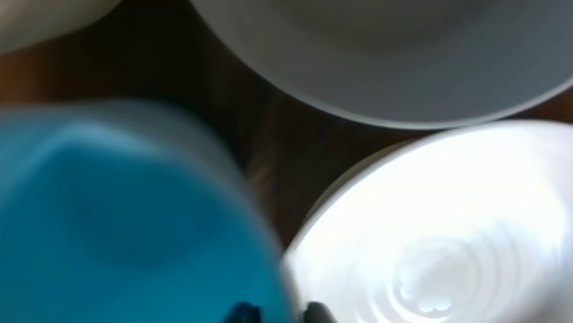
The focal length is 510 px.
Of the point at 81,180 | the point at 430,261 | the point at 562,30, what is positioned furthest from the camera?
the point at 430,261

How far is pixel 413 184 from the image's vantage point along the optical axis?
0.163m

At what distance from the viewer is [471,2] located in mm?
152

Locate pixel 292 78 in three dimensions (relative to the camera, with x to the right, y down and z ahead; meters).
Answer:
(0.001, -0.019, 0.118)

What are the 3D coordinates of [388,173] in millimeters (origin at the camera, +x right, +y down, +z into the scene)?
(32, 4, 161)

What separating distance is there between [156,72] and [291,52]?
0.043 meters

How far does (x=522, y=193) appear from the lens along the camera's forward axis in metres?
0.166

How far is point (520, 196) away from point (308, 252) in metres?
0.072

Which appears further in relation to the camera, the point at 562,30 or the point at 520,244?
the point at 520,244

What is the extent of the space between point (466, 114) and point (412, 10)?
5.1 cm

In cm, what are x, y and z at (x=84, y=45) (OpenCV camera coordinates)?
(-6.0, -3.5, 14.9)

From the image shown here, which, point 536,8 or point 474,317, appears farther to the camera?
point 474,317

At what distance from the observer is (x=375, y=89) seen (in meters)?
0.131

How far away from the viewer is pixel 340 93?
0.403ft

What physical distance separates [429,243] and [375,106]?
0.224ft

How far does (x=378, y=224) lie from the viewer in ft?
0.543

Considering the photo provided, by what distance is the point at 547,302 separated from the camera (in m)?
0.175

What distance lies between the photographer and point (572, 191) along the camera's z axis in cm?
16.3

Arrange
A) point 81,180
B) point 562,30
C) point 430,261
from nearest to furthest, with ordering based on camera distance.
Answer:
1. point 562,30
2. point 81,180
3. point 430,261

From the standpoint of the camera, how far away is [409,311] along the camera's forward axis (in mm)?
174

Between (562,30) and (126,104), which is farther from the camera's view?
(126,104)

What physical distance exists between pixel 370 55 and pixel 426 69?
0.018 m

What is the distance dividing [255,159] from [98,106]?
50 mm
